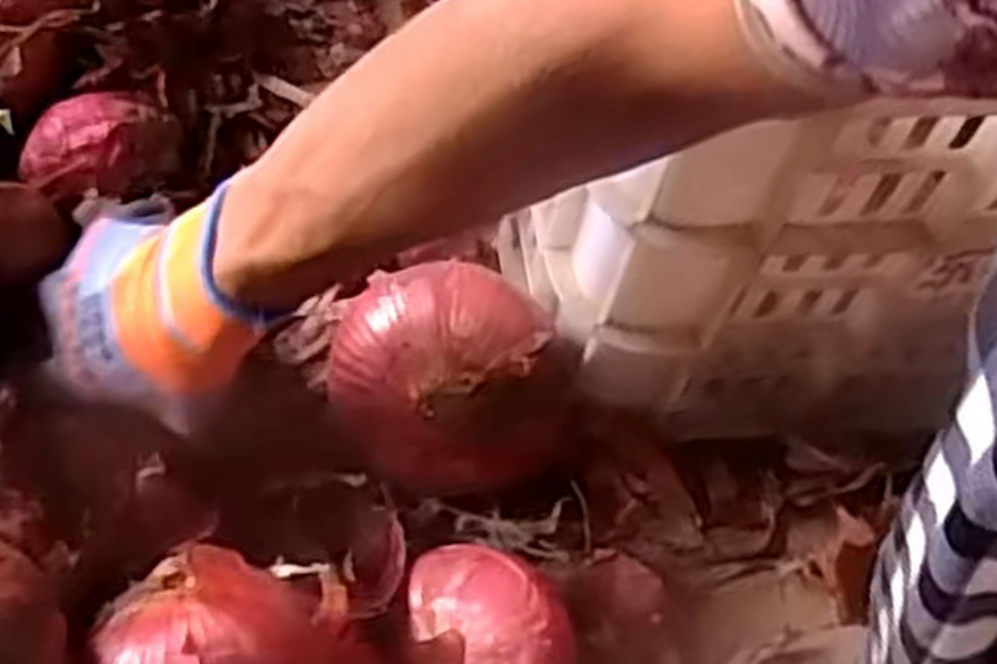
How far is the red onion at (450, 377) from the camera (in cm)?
51.4
